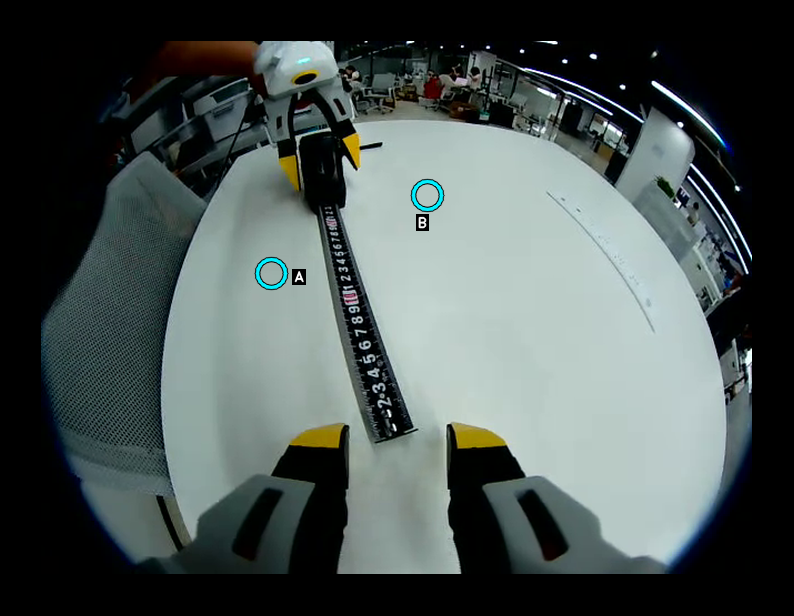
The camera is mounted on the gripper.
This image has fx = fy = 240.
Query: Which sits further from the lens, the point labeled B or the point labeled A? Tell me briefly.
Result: The point labeled B is deeper.
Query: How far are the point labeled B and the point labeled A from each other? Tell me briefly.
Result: Somewhere around 0.202 metres.
